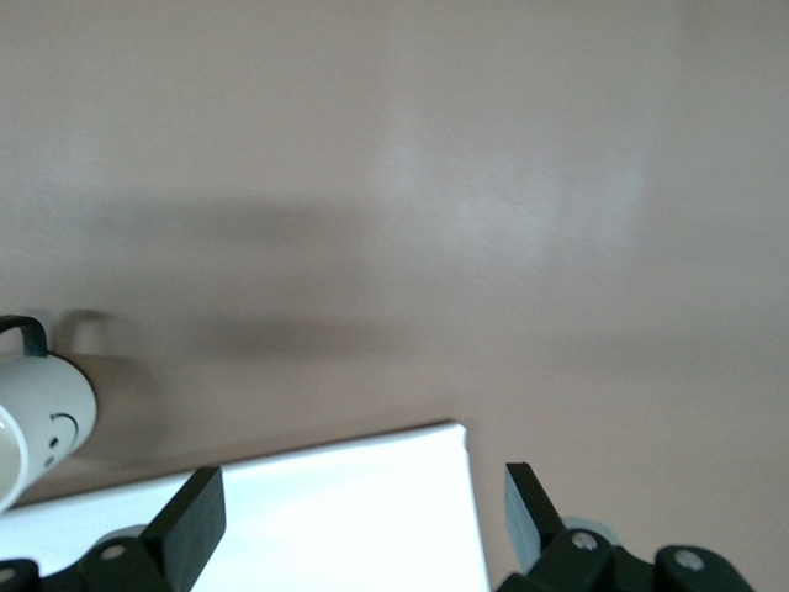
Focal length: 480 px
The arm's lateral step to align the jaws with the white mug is 23 cm to the left.
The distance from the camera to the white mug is 33 cm.
